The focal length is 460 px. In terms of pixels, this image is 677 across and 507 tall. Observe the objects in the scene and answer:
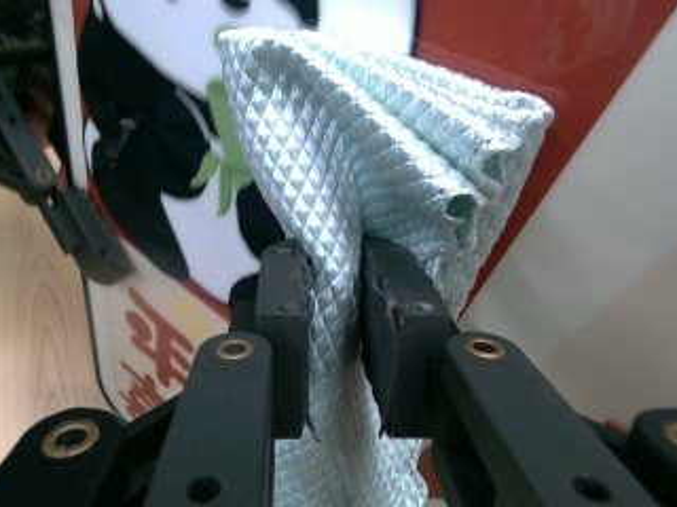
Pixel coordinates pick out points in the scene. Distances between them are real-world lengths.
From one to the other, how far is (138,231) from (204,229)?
0.120 ft

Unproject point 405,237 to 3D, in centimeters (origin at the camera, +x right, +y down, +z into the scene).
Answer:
(1.2, -0.3, 9.0)

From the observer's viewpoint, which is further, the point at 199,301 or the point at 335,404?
the point at 199,301

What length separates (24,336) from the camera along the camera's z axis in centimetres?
29.5

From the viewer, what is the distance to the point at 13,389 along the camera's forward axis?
0.28 m

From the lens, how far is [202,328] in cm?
16.8

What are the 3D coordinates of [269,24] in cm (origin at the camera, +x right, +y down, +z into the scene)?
(-1.3, -4.4, 8.6)

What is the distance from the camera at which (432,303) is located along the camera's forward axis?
7.3 cm

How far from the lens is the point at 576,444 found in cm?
5.3

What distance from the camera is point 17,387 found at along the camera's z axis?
276 millimetres

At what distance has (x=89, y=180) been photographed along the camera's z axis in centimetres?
16.1

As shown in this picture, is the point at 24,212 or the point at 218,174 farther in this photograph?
the point at 24,212

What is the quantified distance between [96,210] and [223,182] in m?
0.07

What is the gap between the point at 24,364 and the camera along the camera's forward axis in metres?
0.28

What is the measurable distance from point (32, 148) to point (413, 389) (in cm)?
16.4

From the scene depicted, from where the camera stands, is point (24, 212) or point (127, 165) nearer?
point (127, 165)

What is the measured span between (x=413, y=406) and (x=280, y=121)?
54 millimetres
